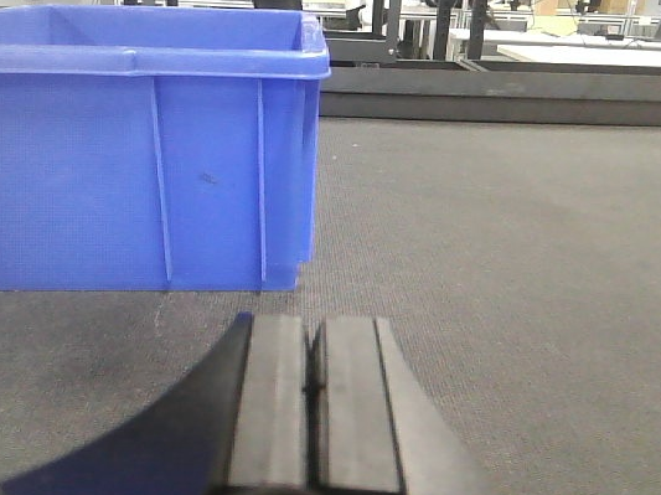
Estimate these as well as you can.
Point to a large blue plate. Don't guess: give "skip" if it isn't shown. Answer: skip
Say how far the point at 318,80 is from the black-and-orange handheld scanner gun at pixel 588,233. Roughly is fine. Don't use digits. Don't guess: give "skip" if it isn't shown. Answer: skip
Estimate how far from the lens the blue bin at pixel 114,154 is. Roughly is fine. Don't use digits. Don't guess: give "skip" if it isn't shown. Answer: thirty-eight centimetres
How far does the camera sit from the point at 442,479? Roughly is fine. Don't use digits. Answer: eight centimetres
